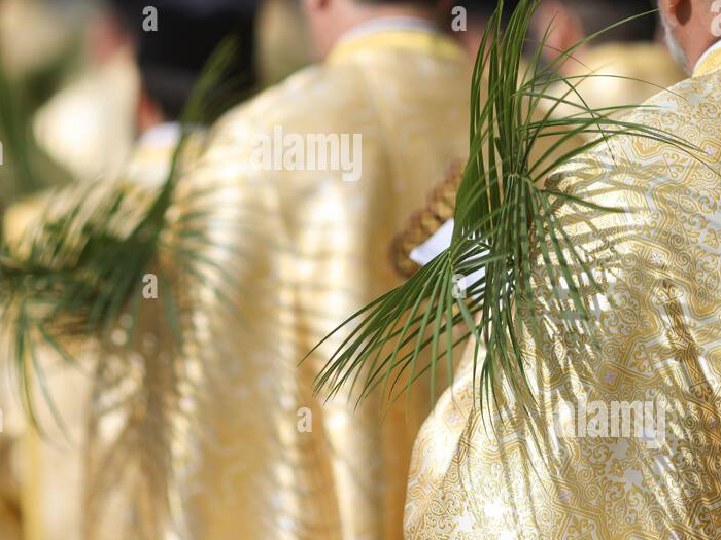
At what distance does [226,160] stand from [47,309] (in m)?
0.45

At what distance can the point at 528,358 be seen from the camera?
2.62 metres

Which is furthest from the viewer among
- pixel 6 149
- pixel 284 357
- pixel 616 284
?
pixel 6 149

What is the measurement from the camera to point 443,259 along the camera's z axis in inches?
105

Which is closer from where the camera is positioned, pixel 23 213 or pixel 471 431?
pixel 471 431

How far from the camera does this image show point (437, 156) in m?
3.73

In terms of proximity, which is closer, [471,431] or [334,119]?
[471,431]

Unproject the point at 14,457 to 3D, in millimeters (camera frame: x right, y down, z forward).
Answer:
(-849, 461, 5157)

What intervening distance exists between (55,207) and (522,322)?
1680 mm

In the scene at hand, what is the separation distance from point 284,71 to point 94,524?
4.31 ft

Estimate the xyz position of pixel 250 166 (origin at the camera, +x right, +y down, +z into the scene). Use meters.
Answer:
(-0.19, -0.18, 3.69)

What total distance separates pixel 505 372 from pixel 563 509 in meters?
0.19

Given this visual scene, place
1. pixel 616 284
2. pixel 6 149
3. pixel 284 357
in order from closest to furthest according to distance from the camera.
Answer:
pixel 616 284 → pixel 284 357 → pixel 6 149

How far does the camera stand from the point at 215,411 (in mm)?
3716

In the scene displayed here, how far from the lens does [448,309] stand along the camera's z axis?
2632 millimetres

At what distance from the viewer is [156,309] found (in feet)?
12.4

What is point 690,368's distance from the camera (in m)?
2.58

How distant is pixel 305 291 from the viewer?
368cm

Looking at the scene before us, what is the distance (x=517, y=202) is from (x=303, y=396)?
3.70 feet

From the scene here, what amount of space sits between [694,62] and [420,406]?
118 centimetres

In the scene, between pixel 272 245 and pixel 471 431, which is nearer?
pixel 471 431

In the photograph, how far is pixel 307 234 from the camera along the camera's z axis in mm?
3702

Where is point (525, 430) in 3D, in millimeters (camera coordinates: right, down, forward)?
(205, 199, 2623)
